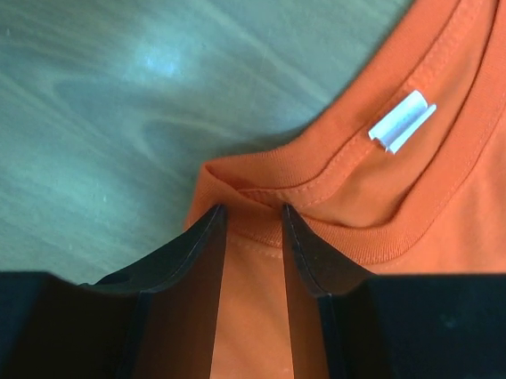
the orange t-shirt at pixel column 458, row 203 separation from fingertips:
11 cm.
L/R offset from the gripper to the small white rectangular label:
Right 6 cm.
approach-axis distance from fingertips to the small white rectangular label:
3 cm.
